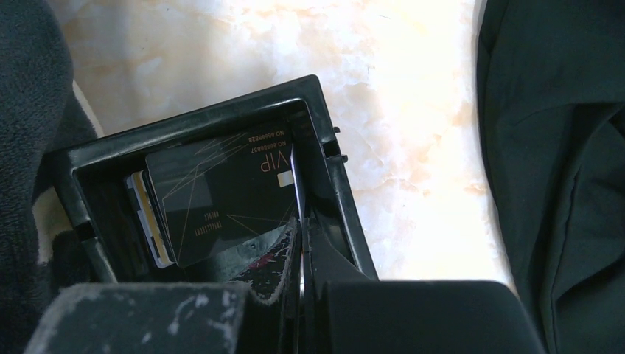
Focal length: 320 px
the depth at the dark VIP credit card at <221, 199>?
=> That's 164 mm.
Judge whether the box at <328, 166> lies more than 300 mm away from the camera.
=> no
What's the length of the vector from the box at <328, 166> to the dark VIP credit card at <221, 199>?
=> About 58 mm apart.
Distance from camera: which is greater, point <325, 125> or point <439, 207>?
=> Point <439, 207> is further.
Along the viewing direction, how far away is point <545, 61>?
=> I'd say 222 mm.
